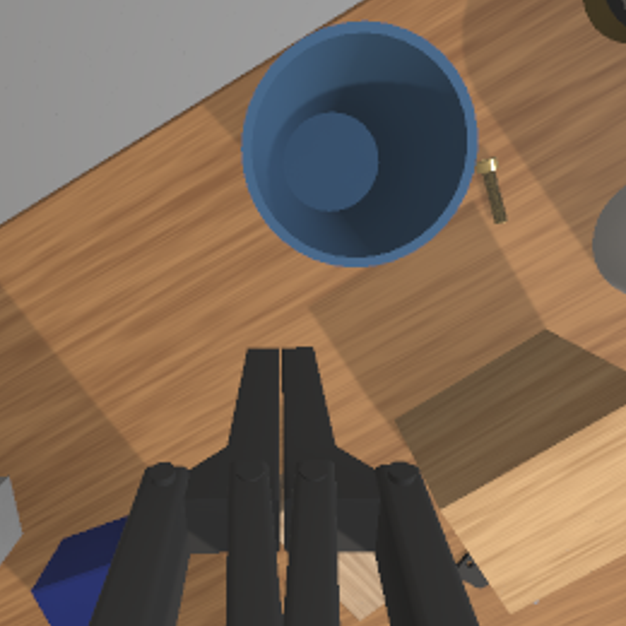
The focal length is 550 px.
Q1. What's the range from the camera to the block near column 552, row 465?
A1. 8.0 inches, roughly.

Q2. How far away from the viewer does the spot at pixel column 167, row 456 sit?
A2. Estimated at 10.9 inches.

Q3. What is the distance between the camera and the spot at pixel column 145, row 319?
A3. The spot at pixel column 145, row 319 sits about 10.2 inches away.

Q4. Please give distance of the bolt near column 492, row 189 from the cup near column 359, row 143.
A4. Approximately 2.4 inches.

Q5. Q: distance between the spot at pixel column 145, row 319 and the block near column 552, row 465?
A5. Close to 7.2 inches.

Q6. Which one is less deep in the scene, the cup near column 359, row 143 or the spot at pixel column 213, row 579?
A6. The cup near column 359, row 143, it seems.

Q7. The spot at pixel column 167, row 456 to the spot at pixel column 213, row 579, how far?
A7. roughly 3.0 inches

